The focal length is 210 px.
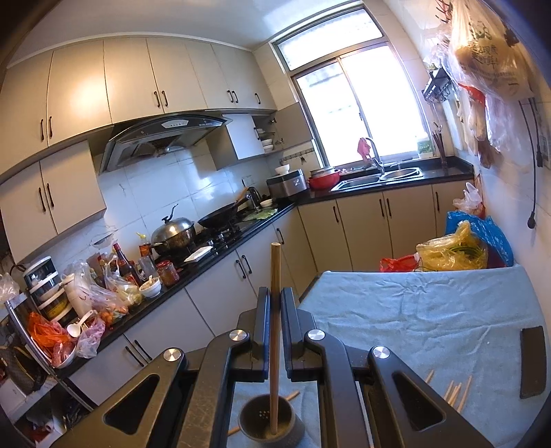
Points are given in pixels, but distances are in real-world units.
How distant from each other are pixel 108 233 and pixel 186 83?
117.3 cm

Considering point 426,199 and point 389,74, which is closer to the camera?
point 426,199

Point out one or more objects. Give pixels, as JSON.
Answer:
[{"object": "black holder", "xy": [269, 422]}]

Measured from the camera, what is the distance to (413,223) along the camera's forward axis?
4.062 ft

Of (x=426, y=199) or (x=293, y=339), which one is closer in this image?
(x=293, y=339)

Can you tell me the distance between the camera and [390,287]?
0.51m

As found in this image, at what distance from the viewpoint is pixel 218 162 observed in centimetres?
175.4

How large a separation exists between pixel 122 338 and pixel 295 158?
7.072 feet

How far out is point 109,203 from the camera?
3.550 feet

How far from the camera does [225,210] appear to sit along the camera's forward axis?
4.631ft

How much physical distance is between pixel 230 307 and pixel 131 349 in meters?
0.62

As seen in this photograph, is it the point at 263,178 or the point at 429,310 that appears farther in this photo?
the point at 263,178

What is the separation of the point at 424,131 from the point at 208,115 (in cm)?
181.1

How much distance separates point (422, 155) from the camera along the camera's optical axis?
1.41m

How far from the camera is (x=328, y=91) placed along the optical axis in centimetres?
171.4

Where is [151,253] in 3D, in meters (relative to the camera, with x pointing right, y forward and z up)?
(-0.708, 1.106, -0.090)

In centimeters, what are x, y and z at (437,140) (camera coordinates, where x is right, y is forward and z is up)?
(136.7, 119.7, 80.2)

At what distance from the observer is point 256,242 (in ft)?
4.48
